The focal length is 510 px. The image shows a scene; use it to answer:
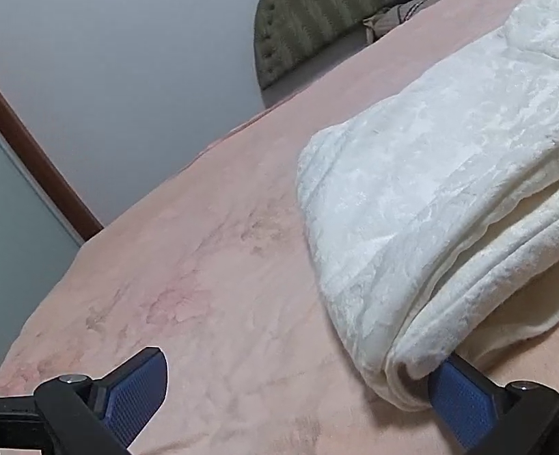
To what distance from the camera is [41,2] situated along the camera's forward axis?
1496 mm

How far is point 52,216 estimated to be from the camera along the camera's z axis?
1.499 metres

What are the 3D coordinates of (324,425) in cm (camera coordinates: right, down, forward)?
(1.6, 7.1, 17.4)

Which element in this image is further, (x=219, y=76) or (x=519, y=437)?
(x=219, y=76)

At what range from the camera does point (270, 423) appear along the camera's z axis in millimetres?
191

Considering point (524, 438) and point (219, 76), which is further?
point (219, 76)

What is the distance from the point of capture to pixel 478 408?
0.345ft

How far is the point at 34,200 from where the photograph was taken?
1.456m

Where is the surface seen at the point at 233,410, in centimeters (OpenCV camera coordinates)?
(-2.0, 7.9, 21.2)

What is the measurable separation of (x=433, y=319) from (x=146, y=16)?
1.648m

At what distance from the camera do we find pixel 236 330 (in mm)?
264

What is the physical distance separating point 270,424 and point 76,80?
1.656 metres

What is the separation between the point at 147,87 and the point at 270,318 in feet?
4.958

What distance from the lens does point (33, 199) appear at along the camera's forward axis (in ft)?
4.767

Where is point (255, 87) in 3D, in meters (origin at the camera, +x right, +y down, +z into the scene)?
(-0.081, -0.457, 1.619)

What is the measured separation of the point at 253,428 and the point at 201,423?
0.035 meters

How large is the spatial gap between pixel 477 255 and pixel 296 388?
3.87 inches

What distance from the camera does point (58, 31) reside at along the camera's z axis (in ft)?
5.020

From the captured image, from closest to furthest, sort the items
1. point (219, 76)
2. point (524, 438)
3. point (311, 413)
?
point (524, 438) < point (311, 413) < point (219, 76)

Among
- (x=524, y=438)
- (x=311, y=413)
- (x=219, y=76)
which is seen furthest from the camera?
(x=219, y=76)

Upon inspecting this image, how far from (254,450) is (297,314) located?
0.076 metres

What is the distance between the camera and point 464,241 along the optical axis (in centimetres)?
13.8
